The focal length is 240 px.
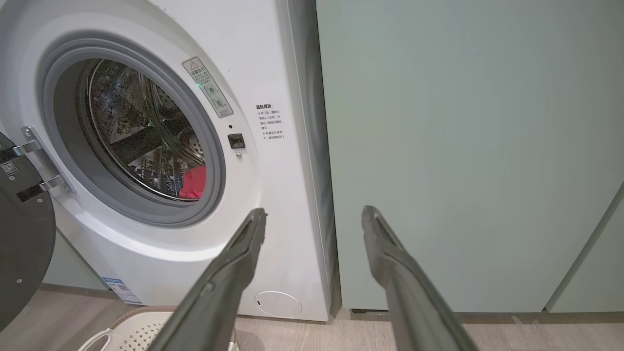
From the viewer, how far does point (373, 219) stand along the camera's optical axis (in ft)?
0.307

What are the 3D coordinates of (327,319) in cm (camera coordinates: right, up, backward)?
(3.9, -33.0, -55.0)

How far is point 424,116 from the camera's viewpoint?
292 mm

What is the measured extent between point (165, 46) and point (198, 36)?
0.200ft

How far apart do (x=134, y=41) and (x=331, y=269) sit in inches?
20.60

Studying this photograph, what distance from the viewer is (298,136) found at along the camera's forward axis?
321 mm

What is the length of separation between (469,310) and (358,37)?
0.558 meters

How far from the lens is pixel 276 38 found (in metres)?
0.260

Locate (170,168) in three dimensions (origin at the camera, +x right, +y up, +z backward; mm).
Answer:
(-417, 26, -705)

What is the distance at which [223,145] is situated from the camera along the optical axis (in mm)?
361

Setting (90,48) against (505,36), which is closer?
(505,36)

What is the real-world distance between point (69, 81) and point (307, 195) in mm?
427

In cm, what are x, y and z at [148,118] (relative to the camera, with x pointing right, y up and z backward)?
(-45.7, 16.7, -65.9)

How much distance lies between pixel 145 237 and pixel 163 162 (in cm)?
26.5

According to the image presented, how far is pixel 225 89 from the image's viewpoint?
31.3 centimetres

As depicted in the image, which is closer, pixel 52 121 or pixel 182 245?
pixel 52 121

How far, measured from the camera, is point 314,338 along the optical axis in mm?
554

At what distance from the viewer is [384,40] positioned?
0.841 feet

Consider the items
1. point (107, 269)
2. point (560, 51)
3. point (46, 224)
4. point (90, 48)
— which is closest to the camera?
point (560, 51)

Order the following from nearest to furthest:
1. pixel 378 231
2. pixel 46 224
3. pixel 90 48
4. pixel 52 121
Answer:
1. pixel 378 231
2. pixel 90 48
3. pixel 52 121
4. pixel 46 224

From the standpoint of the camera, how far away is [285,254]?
446mm

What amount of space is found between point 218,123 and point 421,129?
278 millimetres

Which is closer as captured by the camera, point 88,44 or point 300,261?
point 88,44
